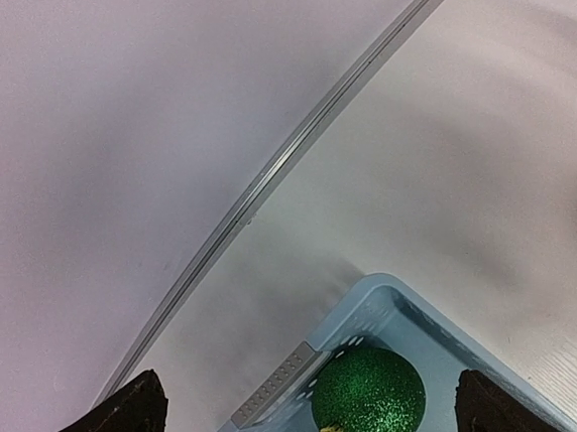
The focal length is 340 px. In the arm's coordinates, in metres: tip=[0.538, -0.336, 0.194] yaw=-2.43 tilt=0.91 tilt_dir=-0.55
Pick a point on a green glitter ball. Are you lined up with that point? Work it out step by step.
Green glitter ball: at (368, 400)
Going straight down, the gripper lands at: (381, 375)
Offset right in the image ~ -0.007 m
Offset up in the image ~ -0.015 m
Image right, in the arm's axes = (cos(yaw), sin(yaw)) = (cos(-2.43), sin(-2.43)) = (-0.757, -0.653)
Image up, in the arm's axes = (-sin(yaw), cos(yaw)) = (0.653, -0.757)
Move = offset right * image right + offset up * image up = -0.007 * (-0.757, -0.653) + (-0.015) * (0.653, -0.757) = (-0.004, 0.016) m
Target = tip + move = (0.538, -0.336) + (-0.004, 0.016) = (0.534, -0.320) m
Distance to move = sqrt((-0.004)**2 + 0.016**2) = 0.016 m
Lined up (within 0.02 m)? 0.016 < 0.02, so yes
